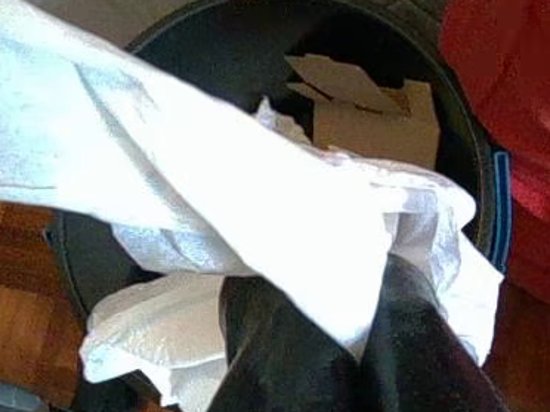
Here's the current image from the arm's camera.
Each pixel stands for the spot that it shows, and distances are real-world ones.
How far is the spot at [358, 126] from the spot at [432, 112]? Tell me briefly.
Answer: My estimate is 0.067 metres.
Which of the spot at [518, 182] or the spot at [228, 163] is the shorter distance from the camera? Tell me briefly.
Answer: Pretty sure it's the spot at [228, 163].
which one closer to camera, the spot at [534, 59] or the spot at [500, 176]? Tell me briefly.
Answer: The spot at [534, 59].
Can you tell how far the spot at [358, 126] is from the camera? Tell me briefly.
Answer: 0.455 metres or so.
